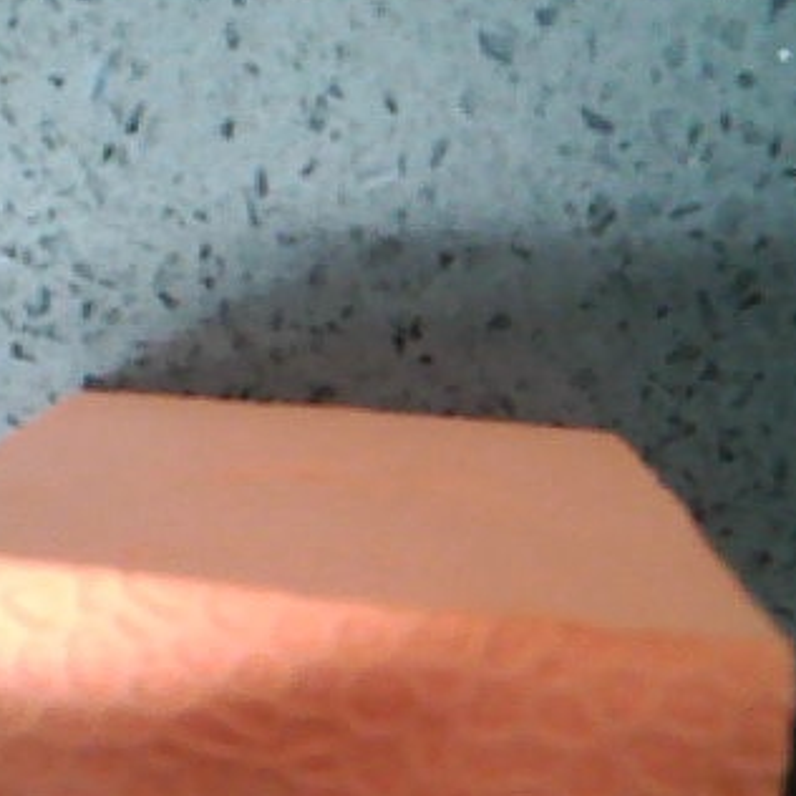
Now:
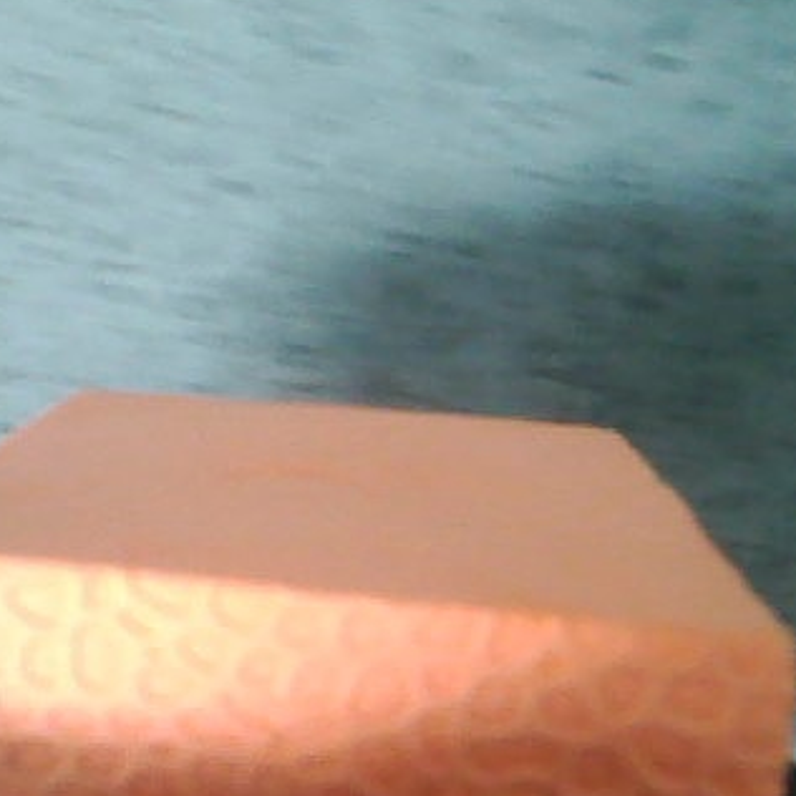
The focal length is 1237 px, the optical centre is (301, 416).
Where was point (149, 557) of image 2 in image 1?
moved
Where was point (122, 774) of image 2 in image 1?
moved
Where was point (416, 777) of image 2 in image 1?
moved
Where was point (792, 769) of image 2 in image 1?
on the gripper
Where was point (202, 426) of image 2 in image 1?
moved
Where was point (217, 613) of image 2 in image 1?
moved
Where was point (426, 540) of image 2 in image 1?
moved
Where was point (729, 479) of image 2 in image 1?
[233, 375]
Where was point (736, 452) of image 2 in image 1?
[239, 340]
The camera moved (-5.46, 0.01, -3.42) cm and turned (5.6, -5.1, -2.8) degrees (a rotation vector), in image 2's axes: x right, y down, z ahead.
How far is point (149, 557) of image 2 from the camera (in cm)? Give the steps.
Same point in image 1: it moved, so can't triangulate
Depth ≈ 8.2 cm
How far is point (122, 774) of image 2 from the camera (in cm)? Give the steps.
Same point in image 1: it moved, so can't triangulate
Depth ≈ 8.2 cm
